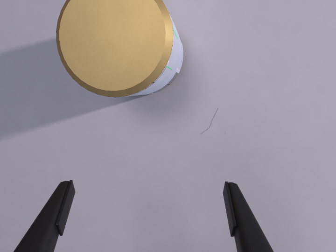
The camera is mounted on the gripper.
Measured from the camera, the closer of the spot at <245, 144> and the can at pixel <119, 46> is the can at pixel <119, 46>.
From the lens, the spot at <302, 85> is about 0.28 m away.
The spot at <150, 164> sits 0.31 m from the camera.
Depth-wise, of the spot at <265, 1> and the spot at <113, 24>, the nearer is the spot at <113, 24>.
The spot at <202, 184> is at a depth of 0.30 m.
